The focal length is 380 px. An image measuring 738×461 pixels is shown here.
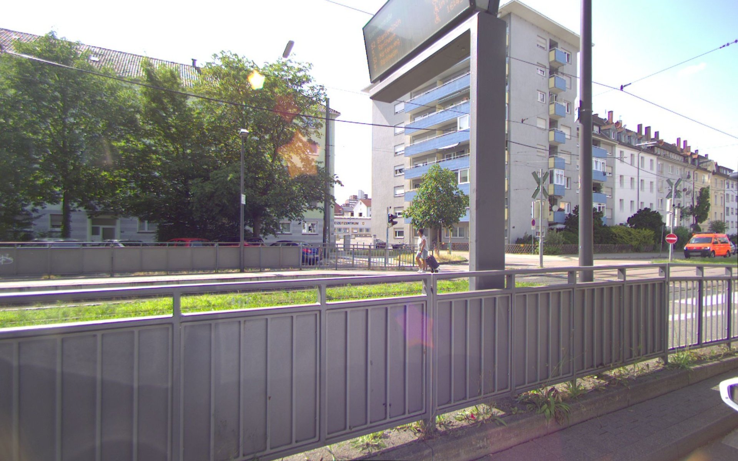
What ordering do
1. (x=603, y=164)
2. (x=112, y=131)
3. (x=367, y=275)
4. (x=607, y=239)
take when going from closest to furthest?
(x=367, y=275) → (x=112, y=131) → (x=607, y=239) → (x=603, y=164)

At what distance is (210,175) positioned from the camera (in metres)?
19.9

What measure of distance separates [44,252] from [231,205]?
33.8 feet

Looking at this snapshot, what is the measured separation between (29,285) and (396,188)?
44816 mm

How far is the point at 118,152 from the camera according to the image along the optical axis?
2001cm

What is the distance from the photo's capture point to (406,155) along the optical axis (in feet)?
162

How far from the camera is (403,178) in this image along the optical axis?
163 feet

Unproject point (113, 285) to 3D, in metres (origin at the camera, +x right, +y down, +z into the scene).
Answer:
(-6.19, 1.21, 9.07)

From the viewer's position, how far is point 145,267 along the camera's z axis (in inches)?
453

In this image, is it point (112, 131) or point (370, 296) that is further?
point (112, 131)

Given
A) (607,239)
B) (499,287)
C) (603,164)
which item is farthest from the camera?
(603,164)

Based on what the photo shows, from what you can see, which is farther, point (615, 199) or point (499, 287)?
point (615, 199)

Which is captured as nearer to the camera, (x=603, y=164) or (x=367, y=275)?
(x=367, y=275)

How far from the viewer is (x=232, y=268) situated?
41.9 feet

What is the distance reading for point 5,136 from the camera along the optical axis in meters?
17.2

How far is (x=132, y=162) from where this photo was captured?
65.0 feet

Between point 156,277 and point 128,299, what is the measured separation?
1.62m

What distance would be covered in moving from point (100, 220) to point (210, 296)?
100ft

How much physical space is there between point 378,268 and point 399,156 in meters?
38.4

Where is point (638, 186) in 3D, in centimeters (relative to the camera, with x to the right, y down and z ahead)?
(3966, -677, 5629)

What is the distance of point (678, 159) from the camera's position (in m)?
63.5

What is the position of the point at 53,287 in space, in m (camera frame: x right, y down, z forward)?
(-7.15, 1.17, 8.51)

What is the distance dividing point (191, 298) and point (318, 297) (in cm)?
278
